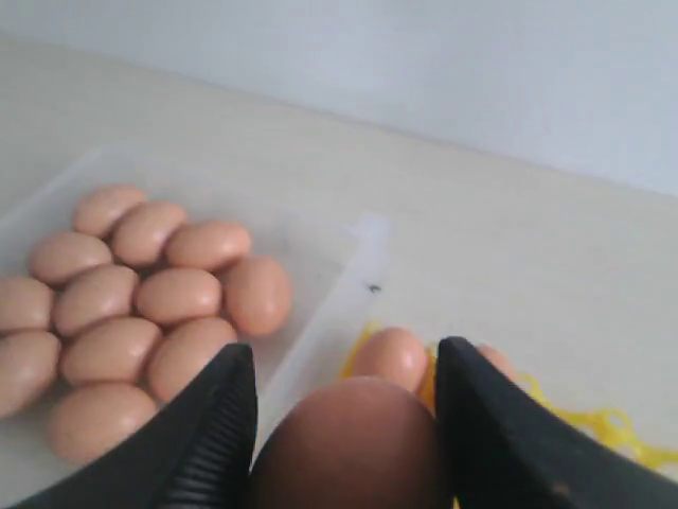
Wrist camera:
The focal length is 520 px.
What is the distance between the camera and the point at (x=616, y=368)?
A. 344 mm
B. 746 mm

A.

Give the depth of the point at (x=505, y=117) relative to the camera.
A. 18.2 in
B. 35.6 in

A.

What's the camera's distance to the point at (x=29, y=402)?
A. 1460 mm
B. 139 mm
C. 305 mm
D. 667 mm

C.

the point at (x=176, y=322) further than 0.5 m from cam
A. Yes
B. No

B.

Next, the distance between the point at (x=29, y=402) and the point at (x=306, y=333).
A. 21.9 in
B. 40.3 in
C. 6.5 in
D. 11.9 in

C.

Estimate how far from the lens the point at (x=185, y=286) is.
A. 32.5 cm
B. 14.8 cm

A.

